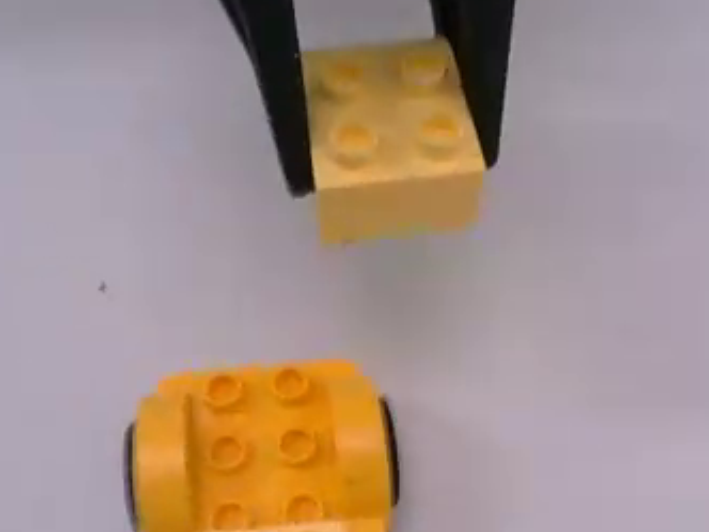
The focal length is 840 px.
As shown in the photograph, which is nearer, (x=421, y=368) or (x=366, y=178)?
(x=366, y=178)

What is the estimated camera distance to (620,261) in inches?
9.88

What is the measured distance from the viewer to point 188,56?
302 millimetres

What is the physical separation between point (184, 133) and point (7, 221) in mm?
63

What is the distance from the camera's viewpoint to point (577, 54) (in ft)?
1.002

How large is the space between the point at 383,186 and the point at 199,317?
9.9 centimetres

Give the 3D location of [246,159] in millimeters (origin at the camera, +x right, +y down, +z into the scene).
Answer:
(-35, -34, 274)

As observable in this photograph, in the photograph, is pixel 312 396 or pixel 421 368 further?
pixel 421 368

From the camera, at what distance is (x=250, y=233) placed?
25.5 centimetres

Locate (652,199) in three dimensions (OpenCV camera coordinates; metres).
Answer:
(0.093, -0.020, 0.265)

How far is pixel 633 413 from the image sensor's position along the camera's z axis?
0.727 feet

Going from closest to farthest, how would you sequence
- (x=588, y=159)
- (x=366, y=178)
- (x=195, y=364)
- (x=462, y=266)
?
(x=366, y=178) → (x=195, y=364) → (x=462, y=266) → (x=588, y=159)

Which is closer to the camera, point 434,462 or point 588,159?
point 434,462

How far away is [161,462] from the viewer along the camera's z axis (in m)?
0.179

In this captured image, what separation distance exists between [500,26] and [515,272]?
0.103m

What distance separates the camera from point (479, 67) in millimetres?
161

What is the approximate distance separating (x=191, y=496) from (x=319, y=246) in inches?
3.71

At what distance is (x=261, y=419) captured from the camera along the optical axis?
0.645 feet

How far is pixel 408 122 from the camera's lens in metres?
0.164

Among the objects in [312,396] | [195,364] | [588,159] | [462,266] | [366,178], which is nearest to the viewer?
[366,178]

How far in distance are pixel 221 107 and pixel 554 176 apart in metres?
0.113

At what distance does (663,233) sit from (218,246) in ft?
0.442

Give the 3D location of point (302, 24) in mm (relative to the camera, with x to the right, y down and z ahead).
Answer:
(-20, -89, 313)
